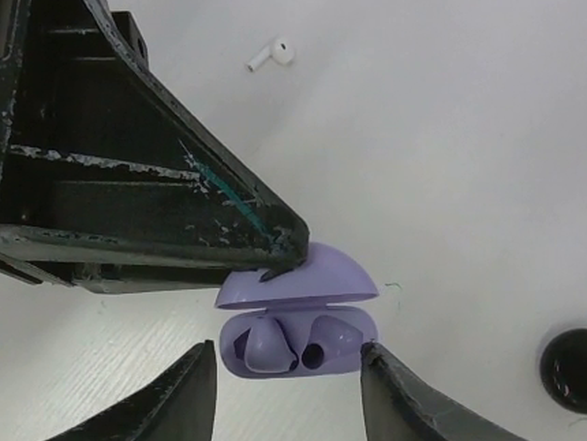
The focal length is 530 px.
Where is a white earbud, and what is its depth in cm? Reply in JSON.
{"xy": [272, 56], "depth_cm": 34.8}
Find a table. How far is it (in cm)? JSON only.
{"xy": [541, 127], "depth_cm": 34.1}
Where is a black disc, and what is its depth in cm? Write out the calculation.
Pixel: (584, 370)
Opposite edges: (585, 329), (585, 414)
Apparent size = 414 − 329 = 85 px
Actual size ≈ 4.8 cm
Depth = focal length × actual size ÷ apparent size = 530 × 4.8 ÷ 85 = 29.9 cm
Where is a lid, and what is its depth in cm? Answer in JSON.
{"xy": [298, 277], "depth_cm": 14.5}
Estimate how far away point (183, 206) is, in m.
0.142
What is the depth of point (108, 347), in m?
0.321
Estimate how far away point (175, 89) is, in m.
0.348
